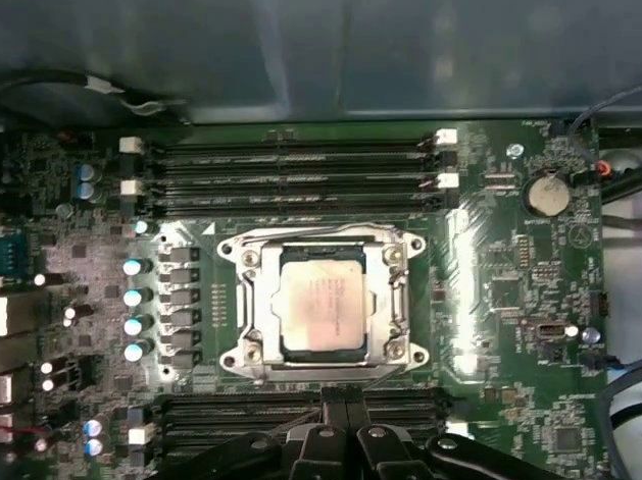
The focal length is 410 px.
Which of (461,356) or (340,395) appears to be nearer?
(340,395)

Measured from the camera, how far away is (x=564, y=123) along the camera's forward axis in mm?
206

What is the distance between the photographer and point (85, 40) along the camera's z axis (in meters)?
0.132

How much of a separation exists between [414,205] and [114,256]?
151 mm

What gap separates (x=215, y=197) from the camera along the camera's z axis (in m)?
0.201

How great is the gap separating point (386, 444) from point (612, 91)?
18.1cm

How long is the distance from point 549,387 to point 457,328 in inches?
2.19

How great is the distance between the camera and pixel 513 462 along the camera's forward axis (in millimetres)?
97

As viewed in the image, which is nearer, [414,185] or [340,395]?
[340,395]

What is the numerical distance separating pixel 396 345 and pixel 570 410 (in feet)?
0.313

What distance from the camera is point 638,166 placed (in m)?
0.220

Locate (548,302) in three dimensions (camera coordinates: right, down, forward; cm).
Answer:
(11.5, 3.1, 20.3)

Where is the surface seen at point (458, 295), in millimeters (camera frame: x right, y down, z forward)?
(69, 28, 202)

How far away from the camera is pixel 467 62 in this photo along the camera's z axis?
0.492 feet

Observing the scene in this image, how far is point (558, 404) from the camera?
201 millimetres

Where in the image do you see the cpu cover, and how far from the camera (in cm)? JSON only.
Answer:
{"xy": [322, 247], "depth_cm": 19.9}

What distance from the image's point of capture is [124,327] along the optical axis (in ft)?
0.655

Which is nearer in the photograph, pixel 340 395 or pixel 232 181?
pixel 340 395
